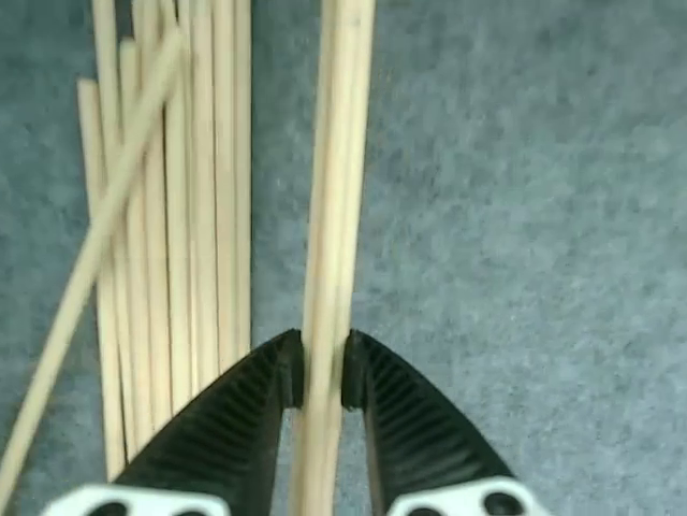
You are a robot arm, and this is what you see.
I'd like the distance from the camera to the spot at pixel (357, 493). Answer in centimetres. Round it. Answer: 17 cm.
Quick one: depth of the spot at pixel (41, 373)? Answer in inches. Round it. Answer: 6 in.
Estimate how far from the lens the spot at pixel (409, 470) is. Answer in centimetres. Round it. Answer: 8 cm.
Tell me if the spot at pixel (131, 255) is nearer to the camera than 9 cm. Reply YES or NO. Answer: NO.
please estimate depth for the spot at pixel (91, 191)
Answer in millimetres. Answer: 153 mm.
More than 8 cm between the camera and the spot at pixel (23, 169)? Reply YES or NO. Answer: YES.
